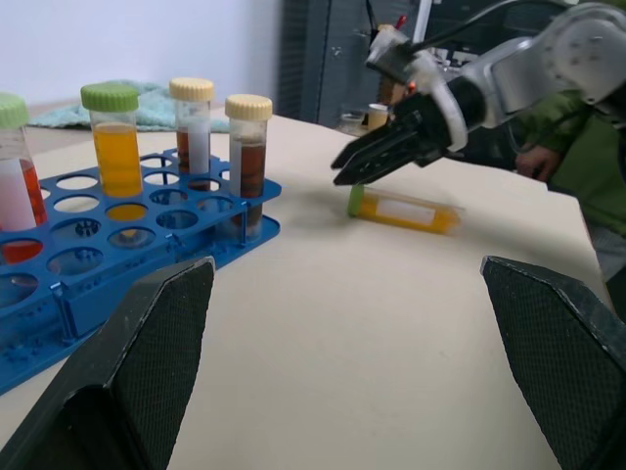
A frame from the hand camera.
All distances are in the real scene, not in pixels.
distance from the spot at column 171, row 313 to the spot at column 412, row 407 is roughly 17.2 centimetres
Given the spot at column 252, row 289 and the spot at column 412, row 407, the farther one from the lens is the spot at column 252, row 289.
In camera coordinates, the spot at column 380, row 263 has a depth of 32.3 centimetres.
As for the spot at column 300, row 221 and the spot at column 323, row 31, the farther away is the spot at column 323, row 31.
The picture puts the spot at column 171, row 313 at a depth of 7.5 centimetres.
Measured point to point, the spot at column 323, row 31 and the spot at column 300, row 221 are 86.1 centimetres apart.
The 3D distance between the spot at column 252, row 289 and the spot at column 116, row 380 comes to 22.4 centimetres.
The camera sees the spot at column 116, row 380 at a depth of 5.7 centimetres.
